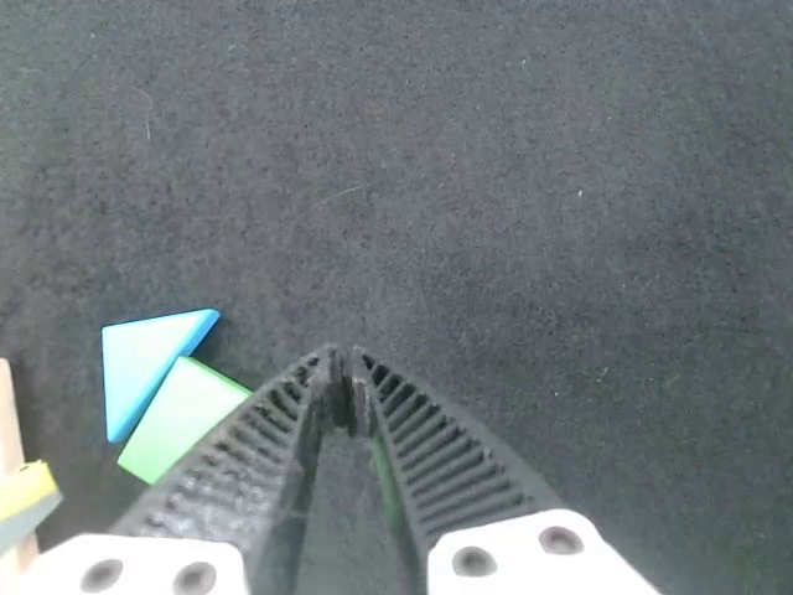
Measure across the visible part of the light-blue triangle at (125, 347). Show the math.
True size ≈ 2.4 cm
Edge pixels: (102, 329), (163, 376)
Size in pixels = sqrt((163 - 102)^2 + (376 - 329)^2) = 77 px
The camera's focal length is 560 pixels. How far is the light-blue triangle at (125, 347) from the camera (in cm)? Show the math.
Depth = focal length * true size / size in pixels = 560 * 2.4 / 77 = 17.5 cm
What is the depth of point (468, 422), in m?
0.10
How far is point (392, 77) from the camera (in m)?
0.18
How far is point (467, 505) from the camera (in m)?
0.09
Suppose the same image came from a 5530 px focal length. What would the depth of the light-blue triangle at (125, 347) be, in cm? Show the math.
Depth = focal length * true size / size in pixels = 5530 * 2.4 / 77 = 172.4 cm
